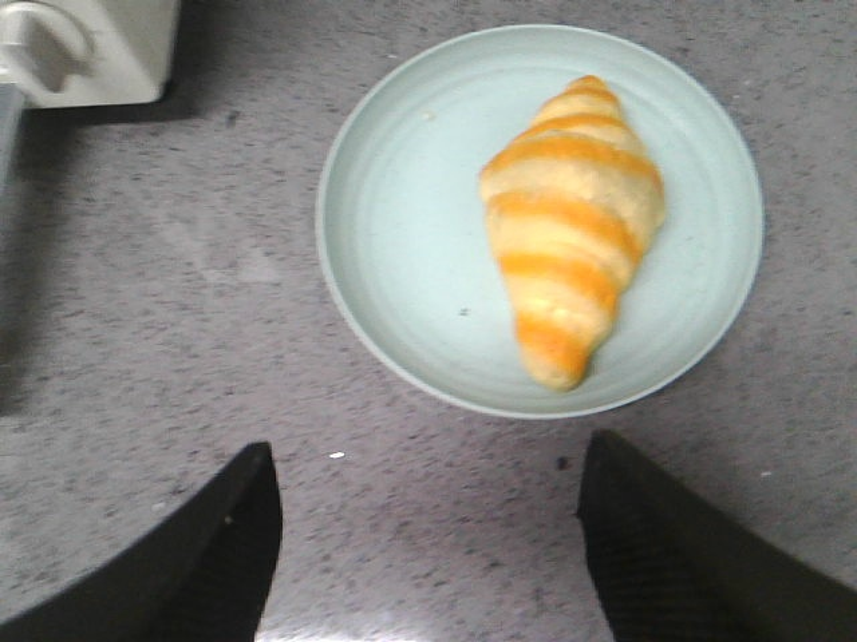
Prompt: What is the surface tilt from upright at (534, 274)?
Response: Roughly 55 deg.

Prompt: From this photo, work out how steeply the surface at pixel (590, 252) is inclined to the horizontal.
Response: Roughly 20 deg.

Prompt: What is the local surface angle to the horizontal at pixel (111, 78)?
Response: Roughly 89 deg.

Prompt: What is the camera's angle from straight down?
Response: Roughly 19 deg.

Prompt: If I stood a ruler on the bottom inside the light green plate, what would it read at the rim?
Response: Roughly 2.4cm.

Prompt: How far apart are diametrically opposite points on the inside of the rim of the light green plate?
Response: Roughly 19.3cm.

